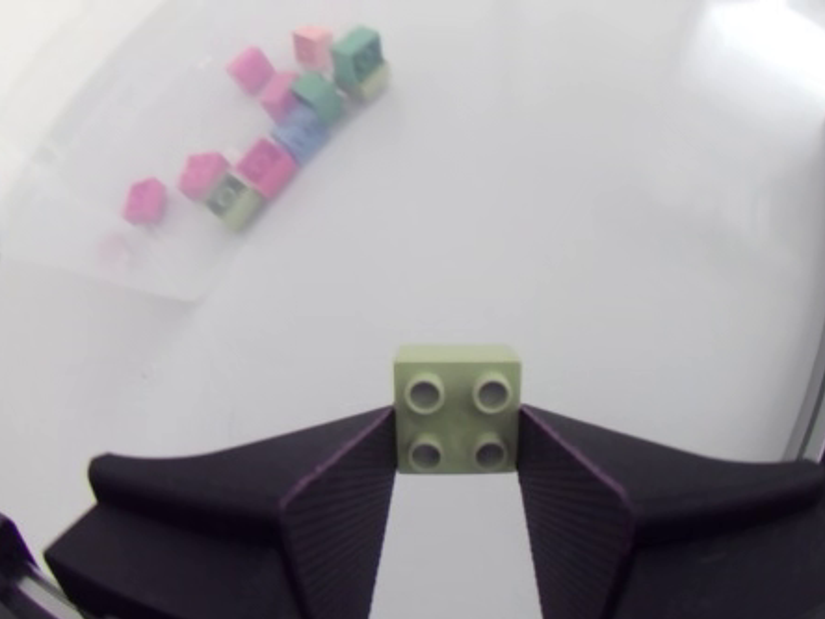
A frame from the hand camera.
From the image, the width of the green brick at [456, 380] is estimated at 2.8cm.
